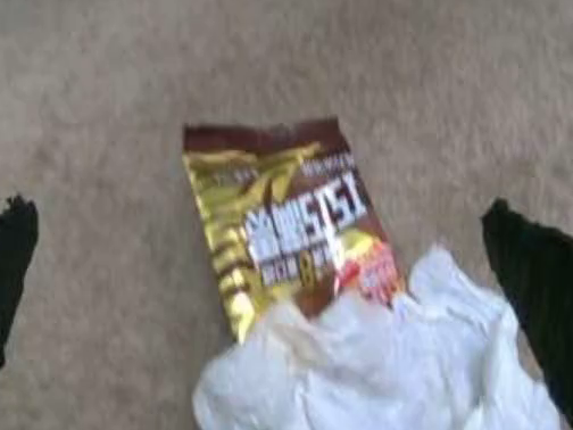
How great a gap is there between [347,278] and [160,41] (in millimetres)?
162

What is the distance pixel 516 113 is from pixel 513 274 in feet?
0.55

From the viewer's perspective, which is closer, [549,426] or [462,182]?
[549,426]

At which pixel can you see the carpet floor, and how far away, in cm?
[14, 40], 31.1 cm

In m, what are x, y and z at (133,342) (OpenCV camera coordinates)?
(-0.062, 0.039, 0.216)

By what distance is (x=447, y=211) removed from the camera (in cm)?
24.5

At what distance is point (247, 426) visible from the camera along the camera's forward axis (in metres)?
0.17

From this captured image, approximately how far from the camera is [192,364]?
212mm

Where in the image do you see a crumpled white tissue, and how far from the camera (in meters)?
(401,429), 0.171 meters

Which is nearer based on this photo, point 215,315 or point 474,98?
point 215,315

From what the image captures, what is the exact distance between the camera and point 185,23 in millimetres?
314

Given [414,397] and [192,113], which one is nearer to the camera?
[414,397]

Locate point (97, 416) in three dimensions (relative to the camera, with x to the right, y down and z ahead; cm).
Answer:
(-7.2, 5.8, 20.2)

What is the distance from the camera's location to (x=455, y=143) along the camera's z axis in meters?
0.26

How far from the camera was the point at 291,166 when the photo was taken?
0.23 metres

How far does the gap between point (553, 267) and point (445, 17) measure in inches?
8.54

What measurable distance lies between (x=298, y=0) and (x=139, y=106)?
10.4 cm

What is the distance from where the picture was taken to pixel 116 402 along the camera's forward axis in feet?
0.67

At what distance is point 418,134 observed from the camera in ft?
0.88
